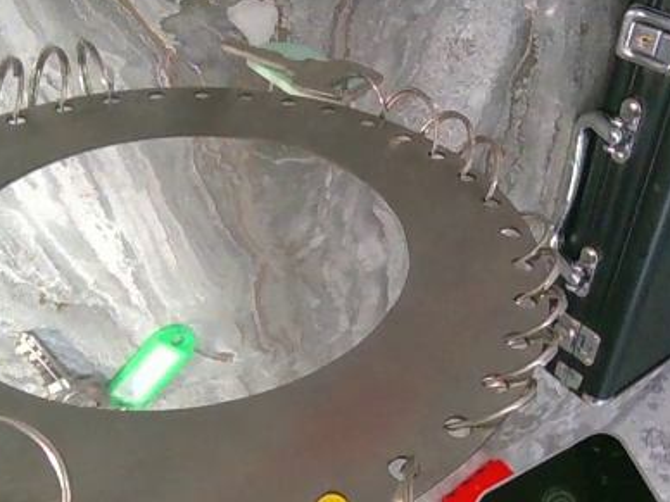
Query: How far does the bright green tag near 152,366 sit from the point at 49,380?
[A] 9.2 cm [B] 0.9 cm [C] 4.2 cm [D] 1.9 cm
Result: [C]
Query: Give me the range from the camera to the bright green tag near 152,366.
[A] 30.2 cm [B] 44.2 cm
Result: [A]
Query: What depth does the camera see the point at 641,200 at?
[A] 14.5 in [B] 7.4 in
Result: [A]
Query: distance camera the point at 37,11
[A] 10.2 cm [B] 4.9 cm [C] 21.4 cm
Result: [C]
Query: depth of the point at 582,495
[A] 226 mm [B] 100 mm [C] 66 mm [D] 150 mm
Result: [D]
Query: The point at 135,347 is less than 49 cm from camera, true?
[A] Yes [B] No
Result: [A]
